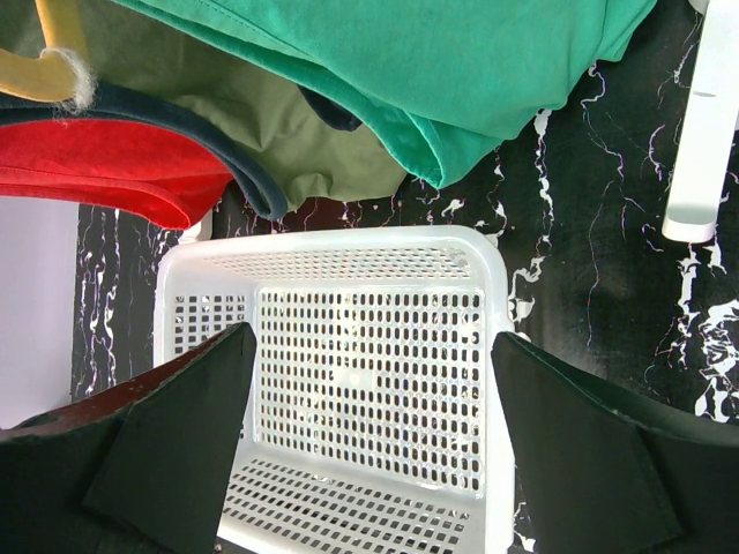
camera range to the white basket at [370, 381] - 44cm
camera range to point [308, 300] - 48cm
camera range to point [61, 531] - 6cm
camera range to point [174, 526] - 9cm
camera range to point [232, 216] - 55cm
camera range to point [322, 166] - 42cm
